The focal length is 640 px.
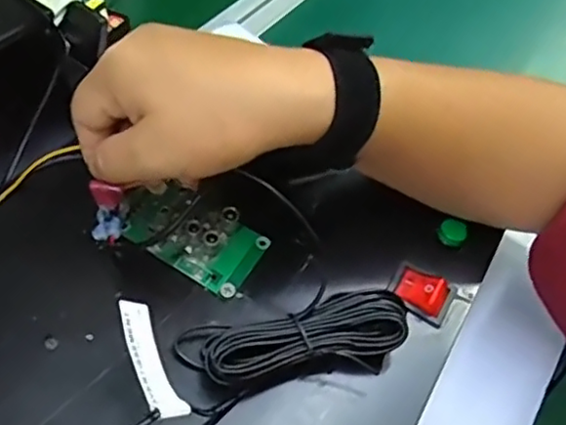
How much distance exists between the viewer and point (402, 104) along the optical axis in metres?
0.29

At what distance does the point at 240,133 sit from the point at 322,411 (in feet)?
0.42

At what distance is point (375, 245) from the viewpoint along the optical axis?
35.8cm

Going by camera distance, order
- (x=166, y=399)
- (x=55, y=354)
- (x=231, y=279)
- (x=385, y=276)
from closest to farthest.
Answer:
(x=166, y=399)
(x=55, y=354)
(x=231, y=279)
(x=385, y=276)

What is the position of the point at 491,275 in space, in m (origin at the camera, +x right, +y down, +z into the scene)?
(0.139, 0.042, 0.430)

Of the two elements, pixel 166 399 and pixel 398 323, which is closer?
pixel 166 399

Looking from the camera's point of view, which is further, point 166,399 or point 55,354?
point 55,354

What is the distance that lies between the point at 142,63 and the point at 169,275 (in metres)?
0.11

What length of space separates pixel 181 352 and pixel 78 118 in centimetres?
11.5

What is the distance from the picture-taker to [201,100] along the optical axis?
0.25 meters

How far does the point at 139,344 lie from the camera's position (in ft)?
0.78

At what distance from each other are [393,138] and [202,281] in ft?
0.38

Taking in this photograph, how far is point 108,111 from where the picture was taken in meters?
0.27

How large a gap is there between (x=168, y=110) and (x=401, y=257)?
16.9cm

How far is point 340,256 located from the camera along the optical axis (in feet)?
1.19

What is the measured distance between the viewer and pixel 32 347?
285mm

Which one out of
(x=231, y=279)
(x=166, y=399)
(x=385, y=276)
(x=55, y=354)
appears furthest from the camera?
(x=385, y=276)

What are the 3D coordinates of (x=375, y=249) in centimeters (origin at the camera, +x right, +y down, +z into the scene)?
(5.2, 2.1, 35.9)

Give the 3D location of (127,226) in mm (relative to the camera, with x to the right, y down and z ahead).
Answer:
(-78, 7, 318)

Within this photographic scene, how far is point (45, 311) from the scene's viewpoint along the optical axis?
0.969 ft

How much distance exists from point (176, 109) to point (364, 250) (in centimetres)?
15.4

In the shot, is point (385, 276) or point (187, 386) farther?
point (385, 276)

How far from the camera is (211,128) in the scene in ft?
0.82
